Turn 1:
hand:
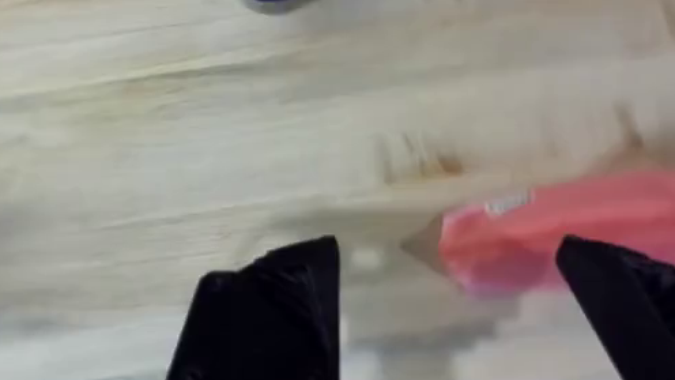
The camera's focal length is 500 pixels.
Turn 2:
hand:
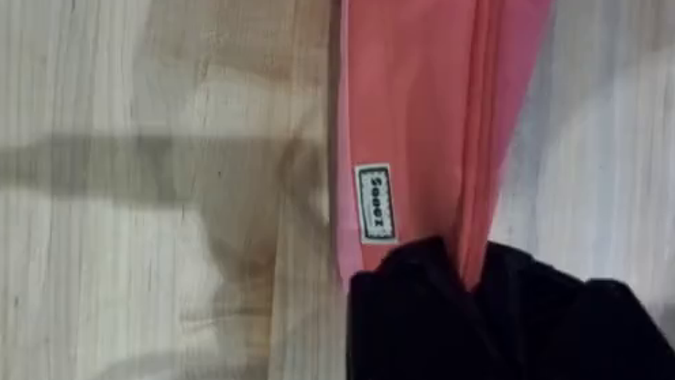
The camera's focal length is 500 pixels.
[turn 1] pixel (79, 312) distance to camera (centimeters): 45.5
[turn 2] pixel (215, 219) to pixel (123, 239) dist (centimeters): 4.4
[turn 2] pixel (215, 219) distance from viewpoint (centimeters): 24.8
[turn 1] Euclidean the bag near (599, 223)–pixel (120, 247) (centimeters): 41.3
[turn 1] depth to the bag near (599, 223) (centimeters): 38.0
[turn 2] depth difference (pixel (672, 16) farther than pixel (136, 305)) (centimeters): 9.5
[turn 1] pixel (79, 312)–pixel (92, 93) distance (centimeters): 20.8
